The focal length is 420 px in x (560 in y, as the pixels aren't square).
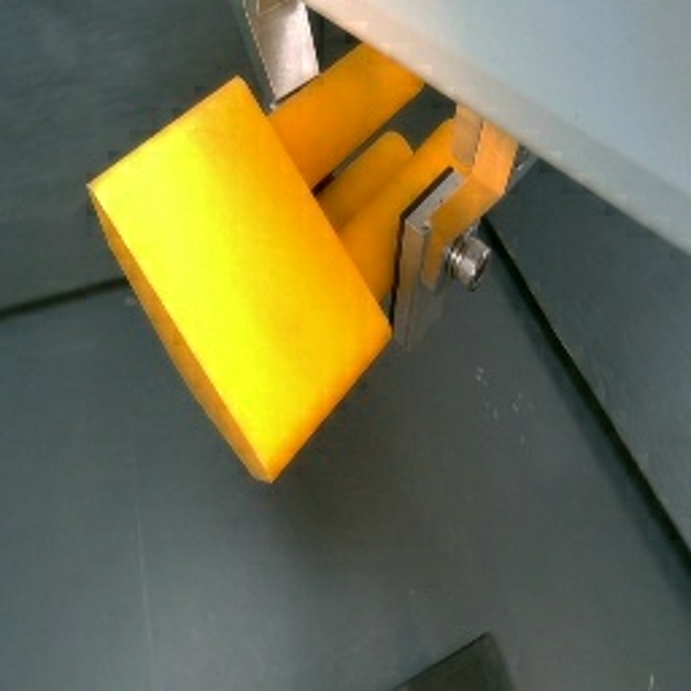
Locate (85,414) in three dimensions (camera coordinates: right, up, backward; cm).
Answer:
(-13.6, -2.8, -22.5)

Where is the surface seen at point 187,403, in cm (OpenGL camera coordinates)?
(-8.3, -2.4, -23.2)

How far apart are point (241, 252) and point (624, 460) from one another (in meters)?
0.23

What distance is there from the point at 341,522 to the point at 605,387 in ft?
0.52

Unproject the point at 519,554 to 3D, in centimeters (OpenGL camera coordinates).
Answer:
(9.0, -7.8, -20.8)

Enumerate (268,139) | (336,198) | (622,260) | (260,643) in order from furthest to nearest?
(622,260)
(260,643)
(336,198)
(268,139)

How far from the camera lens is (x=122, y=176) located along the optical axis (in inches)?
3.76

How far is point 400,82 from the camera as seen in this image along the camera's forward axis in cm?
14.0

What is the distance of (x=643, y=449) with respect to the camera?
220mm

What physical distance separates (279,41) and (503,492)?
0.19 meters

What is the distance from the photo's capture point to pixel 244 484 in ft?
0.70

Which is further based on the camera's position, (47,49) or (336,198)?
(47,49)

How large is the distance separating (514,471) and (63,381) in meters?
0.25

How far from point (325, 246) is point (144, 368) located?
17.3 cm

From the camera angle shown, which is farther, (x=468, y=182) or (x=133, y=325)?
(x=133, y=325)

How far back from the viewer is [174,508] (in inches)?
8.13

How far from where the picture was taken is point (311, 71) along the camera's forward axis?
13.6cm

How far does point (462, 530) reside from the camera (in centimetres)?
21.1

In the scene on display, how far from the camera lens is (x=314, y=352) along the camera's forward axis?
0.337ft

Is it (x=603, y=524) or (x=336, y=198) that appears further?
(x=603, y=524)

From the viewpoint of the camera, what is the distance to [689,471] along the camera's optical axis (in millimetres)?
208

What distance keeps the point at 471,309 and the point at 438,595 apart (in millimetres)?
138

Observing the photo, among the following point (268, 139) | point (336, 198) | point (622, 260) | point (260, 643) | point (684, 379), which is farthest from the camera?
point (622, 260)
